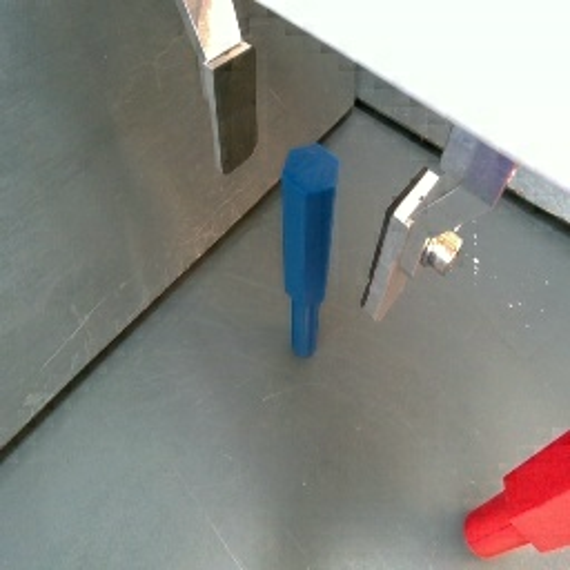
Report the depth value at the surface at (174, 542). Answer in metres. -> 0.164 m.
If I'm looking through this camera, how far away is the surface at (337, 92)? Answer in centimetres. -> 29.6 cm.
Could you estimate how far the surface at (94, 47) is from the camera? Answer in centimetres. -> 19.7 cm.
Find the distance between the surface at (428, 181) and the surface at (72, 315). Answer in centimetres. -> 18.7 cm.
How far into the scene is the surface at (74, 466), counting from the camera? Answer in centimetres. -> 18.1 cm.
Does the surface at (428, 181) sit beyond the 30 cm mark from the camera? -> No.
